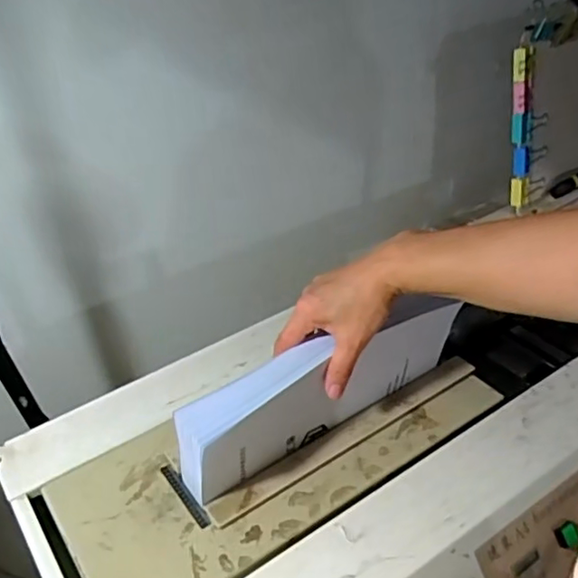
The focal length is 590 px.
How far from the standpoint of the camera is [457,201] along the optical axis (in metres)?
1.30

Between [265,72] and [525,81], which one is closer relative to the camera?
[525,81]

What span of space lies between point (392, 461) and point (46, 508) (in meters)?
0.33

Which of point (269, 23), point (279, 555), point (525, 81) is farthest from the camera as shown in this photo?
point (269, 23)

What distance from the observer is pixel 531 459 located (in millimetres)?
569

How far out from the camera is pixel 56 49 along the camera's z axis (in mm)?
807

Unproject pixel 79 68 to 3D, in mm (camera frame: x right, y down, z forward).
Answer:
(-297, -308, 842)

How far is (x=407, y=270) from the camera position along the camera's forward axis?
1.555 ft

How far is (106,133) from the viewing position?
2.970 feet

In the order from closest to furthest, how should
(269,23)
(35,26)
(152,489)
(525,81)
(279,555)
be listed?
(279,555) → (152,489) → (35,26) → (525,81) → (269,23)

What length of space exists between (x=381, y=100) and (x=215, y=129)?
12.81 inches

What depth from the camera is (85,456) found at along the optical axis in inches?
22.63

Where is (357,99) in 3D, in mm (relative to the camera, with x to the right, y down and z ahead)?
(126, -354, 1166)

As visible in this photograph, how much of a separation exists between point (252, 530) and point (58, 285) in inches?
22.64

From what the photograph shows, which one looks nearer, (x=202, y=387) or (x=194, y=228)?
(x=202, y=387)

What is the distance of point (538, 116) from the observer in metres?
0.91

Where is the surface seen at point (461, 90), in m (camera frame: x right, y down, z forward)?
(0.333, -0.384, 1.226)

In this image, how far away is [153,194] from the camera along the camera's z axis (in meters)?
1.00

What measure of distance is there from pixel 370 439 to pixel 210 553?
0.19m

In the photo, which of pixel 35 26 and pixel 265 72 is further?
pixel 265 72

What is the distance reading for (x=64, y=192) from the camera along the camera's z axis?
86.9 cm

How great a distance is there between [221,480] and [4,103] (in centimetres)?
58.1

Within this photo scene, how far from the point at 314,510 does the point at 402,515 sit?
0.08 meters
